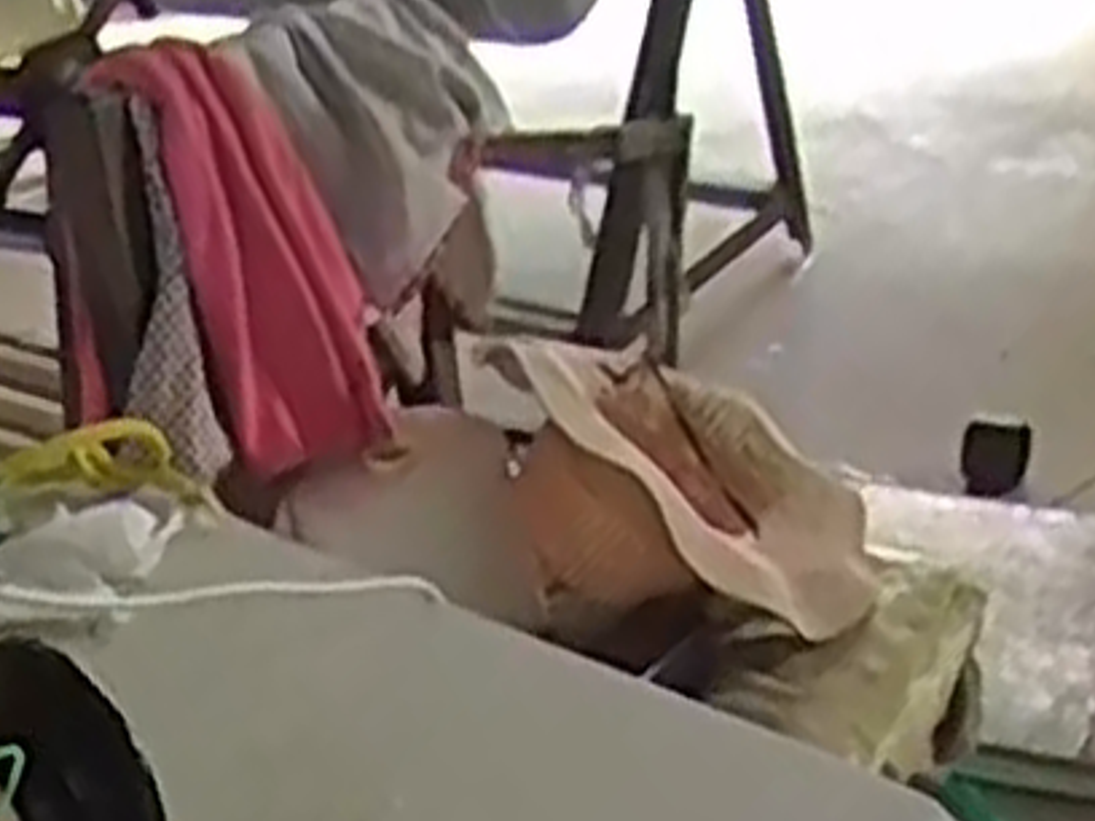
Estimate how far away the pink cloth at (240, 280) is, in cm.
126.0
